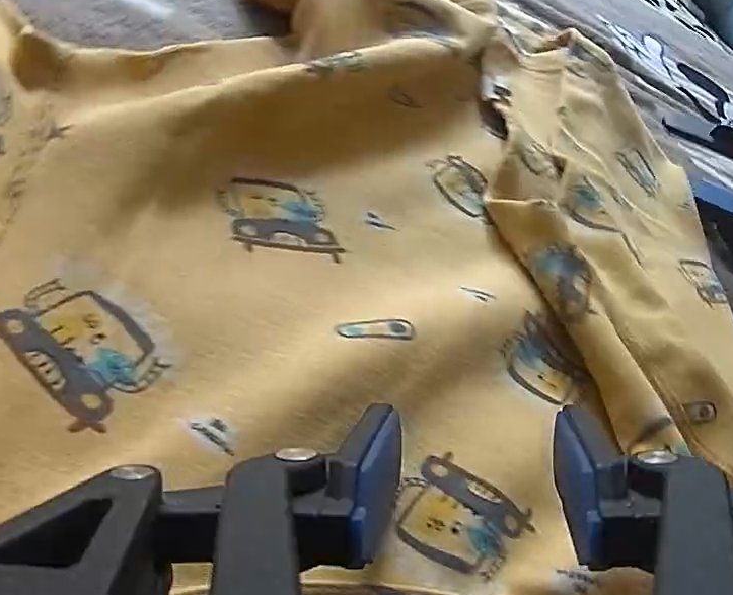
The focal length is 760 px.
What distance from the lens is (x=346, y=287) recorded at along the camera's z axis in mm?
198

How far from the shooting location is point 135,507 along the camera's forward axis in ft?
0.291

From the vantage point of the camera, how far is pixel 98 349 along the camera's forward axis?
149 mm

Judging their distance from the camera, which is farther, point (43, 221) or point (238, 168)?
point (238, 168)

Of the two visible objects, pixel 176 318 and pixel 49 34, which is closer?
pixel 176 318

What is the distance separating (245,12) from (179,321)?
0.522 feet

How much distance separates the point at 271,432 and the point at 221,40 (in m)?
0.155

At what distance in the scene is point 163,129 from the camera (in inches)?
7.54

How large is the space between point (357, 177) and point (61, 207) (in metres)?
0.098

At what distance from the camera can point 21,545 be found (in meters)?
0.080

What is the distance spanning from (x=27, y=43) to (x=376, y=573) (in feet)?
0.530

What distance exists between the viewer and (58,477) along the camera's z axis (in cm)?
12.7

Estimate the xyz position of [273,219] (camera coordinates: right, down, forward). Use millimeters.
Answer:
(-25, -21, 202)

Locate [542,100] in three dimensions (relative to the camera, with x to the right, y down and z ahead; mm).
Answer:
(79, -89, 328)

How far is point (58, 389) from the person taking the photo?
0.138 m

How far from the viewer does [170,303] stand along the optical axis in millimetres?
166

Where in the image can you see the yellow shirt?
[191,246]
